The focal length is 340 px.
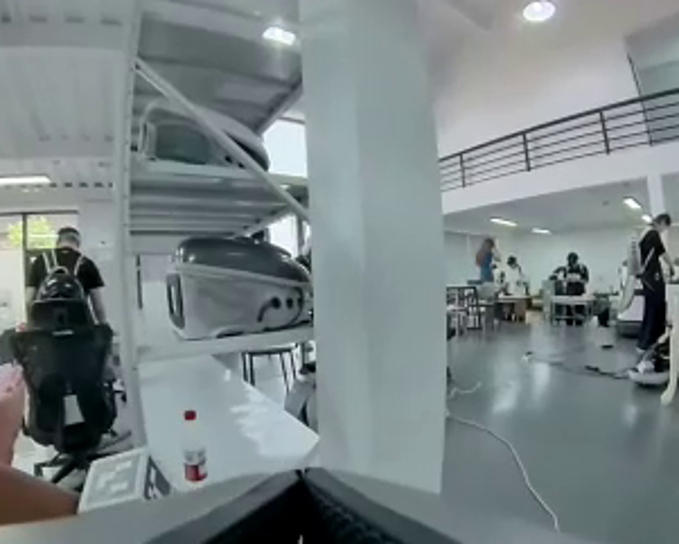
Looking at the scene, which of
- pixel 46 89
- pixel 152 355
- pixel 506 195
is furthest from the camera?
pixel 506 195

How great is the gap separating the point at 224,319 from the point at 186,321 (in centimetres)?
9.0

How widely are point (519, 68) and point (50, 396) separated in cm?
777.8

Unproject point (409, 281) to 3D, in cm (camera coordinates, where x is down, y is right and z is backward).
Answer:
(1.6, 13.5, -65.5)

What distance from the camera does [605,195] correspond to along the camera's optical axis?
17.455 ft

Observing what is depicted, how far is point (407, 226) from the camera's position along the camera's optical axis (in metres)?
0.65

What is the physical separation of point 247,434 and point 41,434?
4.702 feet

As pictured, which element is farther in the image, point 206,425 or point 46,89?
point 46,89

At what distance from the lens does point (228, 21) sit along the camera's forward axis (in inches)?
33.99

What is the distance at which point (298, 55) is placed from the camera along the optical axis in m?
1.08

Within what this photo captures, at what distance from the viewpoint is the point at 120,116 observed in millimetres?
582

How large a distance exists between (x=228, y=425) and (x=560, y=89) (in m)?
6.98

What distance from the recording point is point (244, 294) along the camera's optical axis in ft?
2.59

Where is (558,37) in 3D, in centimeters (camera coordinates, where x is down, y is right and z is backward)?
(-387.6, 360.4, -470.0)

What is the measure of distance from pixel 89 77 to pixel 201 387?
2906mm

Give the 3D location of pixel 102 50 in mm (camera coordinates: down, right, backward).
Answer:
(-1823, -1800, -2121)

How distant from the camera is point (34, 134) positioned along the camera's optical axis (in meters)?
2.87

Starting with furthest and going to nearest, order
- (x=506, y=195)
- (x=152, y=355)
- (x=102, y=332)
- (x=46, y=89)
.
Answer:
(x=506, y=195) → (x=46, y=89) → (x=102, y=332) → (x=152, y=355)

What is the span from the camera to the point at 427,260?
0.68 m

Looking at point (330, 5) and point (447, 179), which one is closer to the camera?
point (330, 5)

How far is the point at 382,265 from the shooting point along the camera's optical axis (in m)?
0.63

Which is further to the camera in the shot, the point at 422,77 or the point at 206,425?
the point at 206,425

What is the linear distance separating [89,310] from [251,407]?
109.2cm
